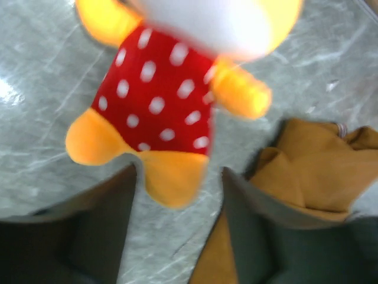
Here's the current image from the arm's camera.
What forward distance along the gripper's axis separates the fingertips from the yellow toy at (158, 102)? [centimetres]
That'd be 2.7 centimetres.
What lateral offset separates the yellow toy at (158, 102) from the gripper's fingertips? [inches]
About 0.5 inches to the left, I think.
